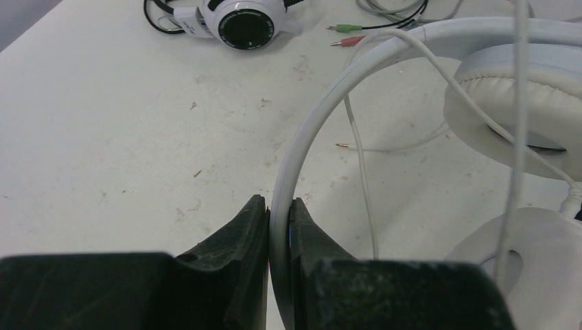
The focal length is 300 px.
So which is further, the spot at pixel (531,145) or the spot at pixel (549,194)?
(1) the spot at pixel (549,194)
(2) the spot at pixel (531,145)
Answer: (1)
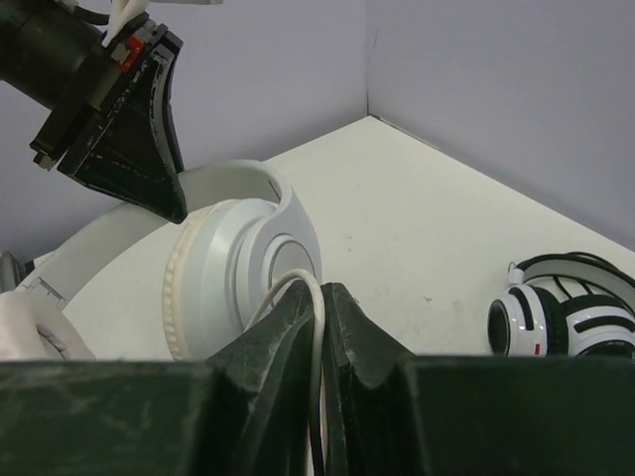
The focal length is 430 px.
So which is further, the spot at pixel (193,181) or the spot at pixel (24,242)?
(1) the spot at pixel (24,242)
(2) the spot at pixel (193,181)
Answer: (1)
